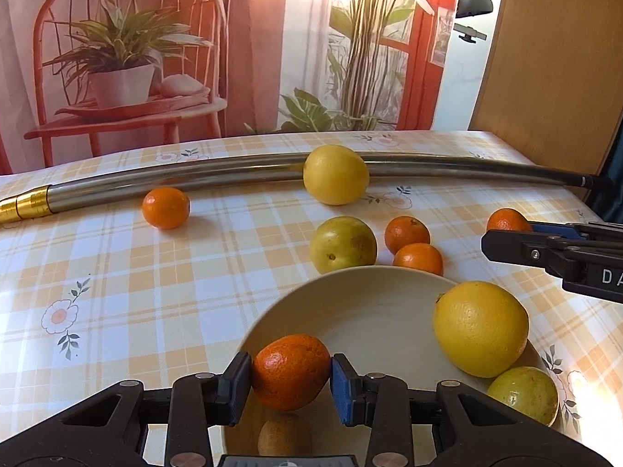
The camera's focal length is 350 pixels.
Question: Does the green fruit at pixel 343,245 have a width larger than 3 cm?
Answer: yes

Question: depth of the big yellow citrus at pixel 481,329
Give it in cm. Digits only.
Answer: 16.4

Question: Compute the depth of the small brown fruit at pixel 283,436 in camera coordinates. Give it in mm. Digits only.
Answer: 142

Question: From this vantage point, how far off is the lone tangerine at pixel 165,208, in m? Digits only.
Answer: 0.259

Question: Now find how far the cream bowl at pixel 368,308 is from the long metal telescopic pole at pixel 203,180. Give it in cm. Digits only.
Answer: 19.6

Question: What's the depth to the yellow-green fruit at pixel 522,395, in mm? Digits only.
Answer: 141

